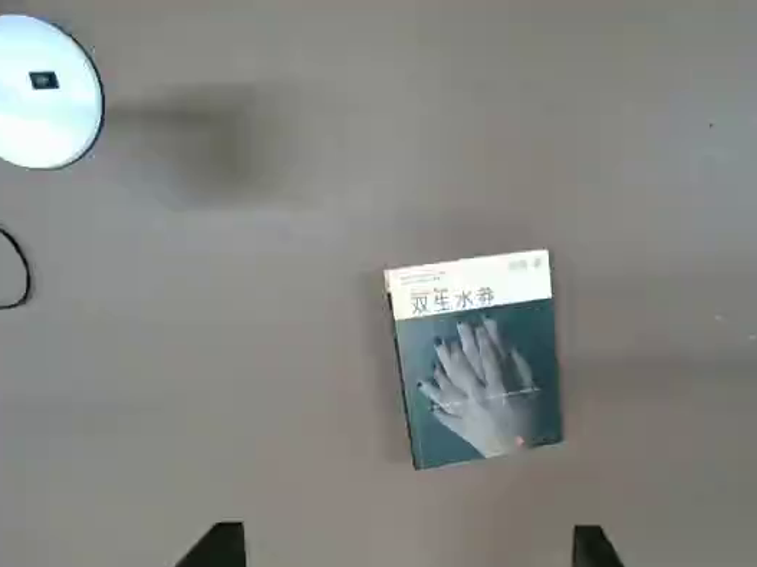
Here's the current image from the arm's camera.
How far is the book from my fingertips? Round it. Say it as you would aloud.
forty-two centimetres
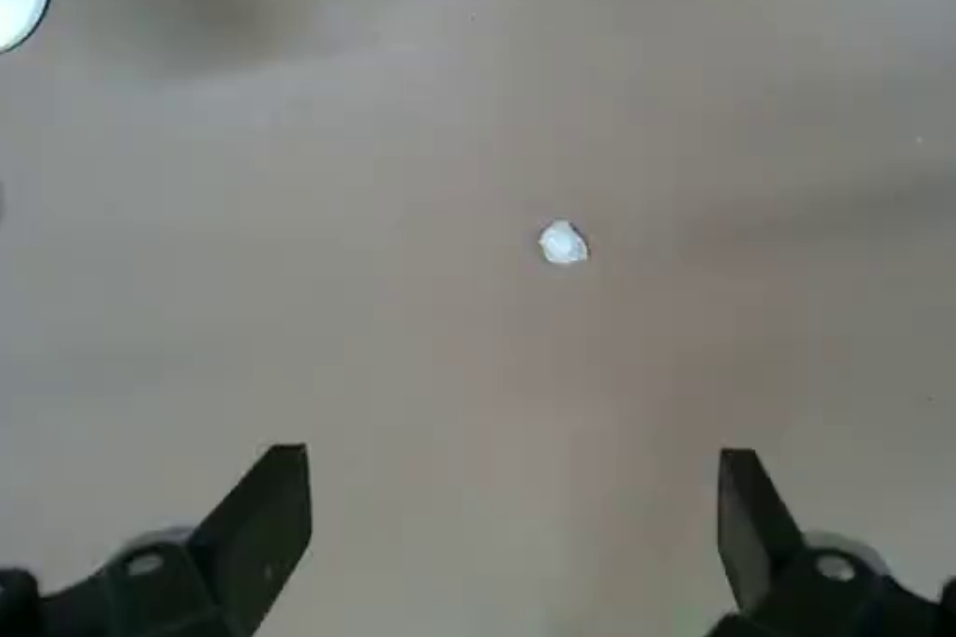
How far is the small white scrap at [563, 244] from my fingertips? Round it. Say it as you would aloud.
forty-one centimetres
